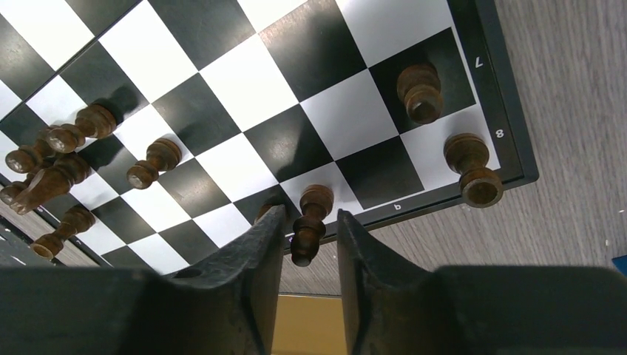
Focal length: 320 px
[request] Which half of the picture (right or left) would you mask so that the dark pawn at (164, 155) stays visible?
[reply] Right
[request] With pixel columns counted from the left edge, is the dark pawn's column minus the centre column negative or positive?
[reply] Negative
